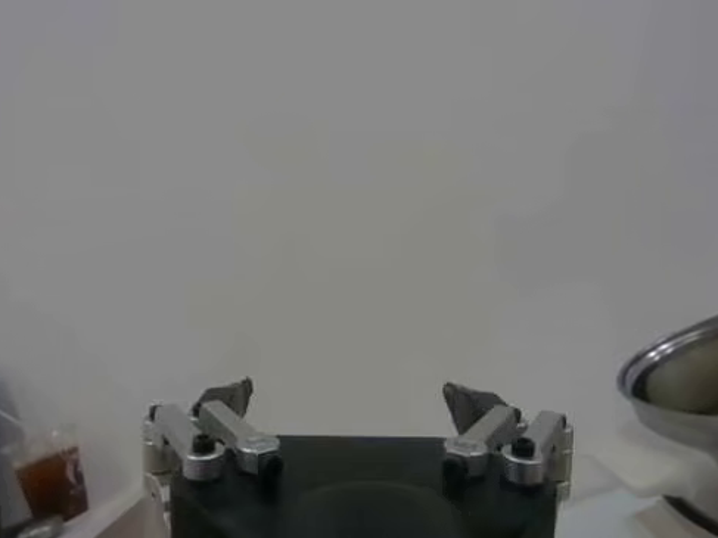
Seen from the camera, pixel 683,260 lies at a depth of 651 mm.
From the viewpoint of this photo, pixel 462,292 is 674 mm away.
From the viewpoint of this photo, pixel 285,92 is 694 mm away.
